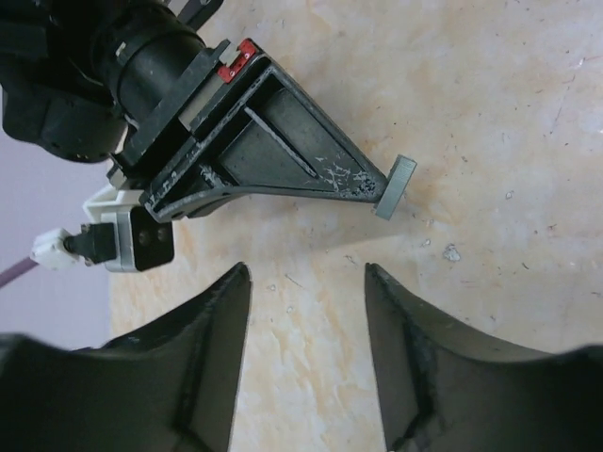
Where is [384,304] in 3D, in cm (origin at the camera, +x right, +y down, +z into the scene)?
(2.2, 2.2, 10.3)

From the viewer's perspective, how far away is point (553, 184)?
0.514 ft

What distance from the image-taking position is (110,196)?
21.0cm

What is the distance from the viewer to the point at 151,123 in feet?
0.572

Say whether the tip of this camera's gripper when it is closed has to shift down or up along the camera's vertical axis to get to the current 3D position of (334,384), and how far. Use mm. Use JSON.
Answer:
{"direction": "down", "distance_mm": 84}

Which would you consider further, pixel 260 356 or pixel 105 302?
pixel 105 302

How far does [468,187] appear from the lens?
18.2cm

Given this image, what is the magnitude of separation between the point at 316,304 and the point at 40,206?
18.93 inches

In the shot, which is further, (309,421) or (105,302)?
(105,302)

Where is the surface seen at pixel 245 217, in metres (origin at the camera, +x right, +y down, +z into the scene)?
(-0.052, -0.008, 0.315)

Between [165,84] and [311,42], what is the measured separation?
0.130 meters

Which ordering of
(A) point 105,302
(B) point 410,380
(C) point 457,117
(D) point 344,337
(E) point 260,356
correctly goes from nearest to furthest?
(B) point 410,380
(C) point 457,117
(D) point 344,337
(E) point 260,356
(A) point 105,302

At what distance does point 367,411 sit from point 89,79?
0.260m

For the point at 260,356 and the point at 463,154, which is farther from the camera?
the point at 260,356

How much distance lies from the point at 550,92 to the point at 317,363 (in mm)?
203

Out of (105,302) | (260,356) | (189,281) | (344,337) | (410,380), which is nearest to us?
(410,380)

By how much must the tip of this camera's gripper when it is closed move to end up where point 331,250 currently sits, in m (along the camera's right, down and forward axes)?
(0.016, -0.003, 0.096)

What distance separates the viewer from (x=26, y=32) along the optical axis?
171mm

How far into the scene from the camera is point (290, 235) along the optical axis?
0.274 m

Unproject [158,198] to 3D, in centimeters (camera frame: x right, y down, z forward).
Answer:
(-7.5, -1.5, 18.8)

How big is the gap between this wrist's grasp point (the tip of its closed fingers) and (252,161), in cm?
6.9

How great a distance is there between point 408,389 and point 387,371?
0.022 metres

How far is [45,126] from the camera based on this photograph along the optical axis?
225 mm

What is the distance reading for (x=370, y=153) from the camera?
0.225 metres

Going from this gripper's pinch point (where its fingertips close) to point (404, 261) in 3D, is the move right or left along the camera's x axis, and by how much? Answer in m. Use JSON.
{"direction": "right", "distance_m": 0.054}

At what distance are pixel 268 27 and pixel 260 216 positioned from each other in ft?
0.517

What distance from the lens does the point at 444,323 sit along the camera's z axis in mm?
86
